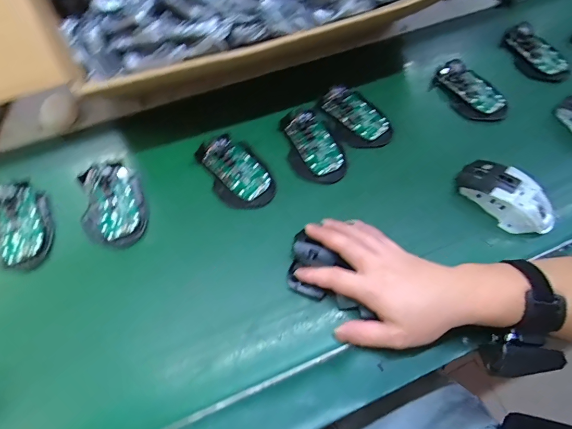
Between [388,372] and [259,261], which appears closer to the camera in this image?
[388,372]

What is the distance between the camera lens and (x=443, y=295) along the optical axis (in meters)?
0.35

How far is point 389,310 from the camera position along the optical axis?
0.36 meters

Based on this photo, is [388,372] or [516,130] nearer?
[388,372]

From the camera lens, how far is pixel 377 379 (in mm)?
369

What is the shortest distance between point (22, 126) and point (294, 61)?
1.243 feet

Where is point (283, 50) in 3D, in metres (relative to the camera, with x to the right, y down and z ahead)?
(-0.004, -0.221, 0.507)

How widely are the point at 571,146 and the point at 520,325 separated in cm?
30.0

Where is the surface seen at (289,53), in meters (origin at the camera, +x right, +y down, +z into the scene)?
(0.005, -0.220, 0.513)

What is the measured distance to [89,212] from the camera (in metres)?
0.45

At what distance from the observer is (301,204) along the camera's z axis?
1.583 ft

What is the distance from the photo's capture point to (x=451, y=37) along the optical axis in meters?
0.61

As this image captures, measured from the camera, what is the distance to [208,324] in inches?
16.87

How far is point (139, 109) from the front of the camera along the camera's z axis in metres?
0.54

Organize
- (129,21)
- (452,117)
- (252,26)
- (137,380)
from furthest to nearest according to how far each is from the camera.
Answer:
1. (452,117)
2. (252,26)
3. (129,21)
4. (137,380)

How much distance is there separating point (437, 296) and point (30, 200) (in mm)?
468

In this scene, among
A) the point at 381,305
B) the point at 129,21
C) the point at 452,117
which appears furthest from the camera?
the point at 452,117

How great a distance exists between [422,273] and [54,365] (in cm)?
38.3

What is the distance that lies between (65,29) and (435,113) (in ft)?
1.60

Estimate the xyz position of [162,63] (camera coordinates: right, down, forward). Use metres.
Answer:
(-0.155, -0.190, 0.473)

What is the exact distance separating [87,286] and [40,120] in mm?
250

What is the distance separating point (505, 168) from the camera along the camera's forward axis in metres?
0.45

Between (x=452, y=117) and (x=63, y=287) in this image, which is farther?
(x=452, y=117)
